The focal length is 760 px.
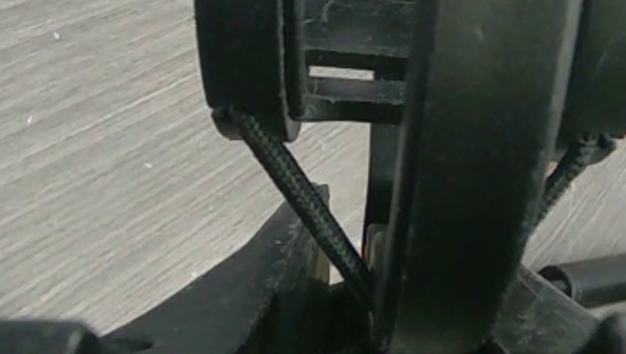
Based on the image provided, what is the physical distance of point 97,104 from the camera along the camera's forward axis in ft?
1.135

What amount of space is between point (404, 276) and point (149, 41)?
320mm

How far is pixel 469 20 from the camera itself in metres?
0.060

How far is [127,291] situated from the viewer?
33.1cm

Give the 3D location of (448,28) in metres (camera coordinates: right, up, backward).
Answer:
(0.011, 0.012, -0.061)

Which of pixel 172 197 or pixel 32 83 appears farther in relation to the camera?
pixel 172 197

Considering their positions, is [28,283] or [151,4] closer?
[28,283]

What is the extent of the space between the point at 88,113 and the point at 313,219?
0.880ft

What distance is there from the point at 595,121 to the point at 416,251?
0.027 metres

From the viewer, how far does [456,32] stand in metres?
0.061

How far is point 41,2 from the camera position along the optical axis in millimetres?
343

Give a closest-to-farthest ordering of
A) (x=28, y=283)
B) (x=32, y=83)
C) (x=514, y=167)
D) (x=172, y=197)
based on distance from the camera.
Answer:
(x=514, y=167), (x=28, y=283), (x=32, y=83), (x=172, y=197)

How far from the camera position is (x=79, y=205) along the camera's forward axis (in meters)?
0.329

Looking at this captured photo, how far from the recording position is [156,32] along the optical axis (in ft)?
1.227

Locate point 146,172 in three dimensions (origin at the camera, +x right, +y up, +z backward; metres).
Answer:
(-0.074, 0.003, -0.350)

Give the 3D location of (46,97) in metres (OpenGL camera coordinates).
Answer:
(-0.113, 0.035, -0.334)

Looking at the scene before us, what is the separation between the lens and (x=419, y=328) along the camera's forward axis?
77 mm

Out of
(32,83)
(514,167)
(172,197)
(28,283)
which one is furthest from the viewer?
(172,197)

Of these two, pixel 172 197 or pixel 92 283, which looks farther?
pixel 172 197

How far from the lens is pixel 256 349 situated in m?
0.080

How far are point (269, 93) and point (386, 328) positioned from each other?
28mm

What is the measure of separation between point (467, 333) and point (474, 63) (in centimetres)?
2.8
